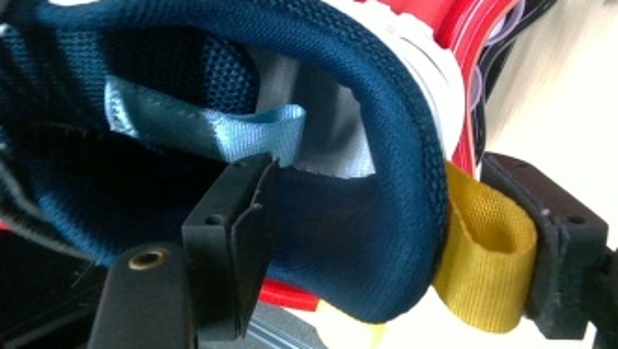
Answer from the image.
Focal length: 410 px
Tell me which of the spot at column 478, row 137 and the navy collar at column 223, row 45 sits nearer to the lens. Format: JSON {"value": "navy collar at column 223, row 45"}
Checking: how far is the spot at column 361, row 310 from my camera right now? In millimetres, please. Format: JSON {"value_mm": 97}
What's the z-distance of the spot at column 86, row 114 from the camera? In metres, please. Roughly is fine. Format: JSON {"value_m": 0.10}
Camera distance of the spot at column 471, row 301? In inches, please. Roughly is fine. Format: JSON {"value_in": 3}
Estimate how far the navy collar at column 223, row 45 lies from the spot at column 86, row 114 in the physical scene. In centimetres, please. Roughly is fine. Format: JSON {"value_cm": 4}
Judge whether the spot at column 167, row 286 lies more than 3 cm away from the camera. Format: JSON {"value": true}
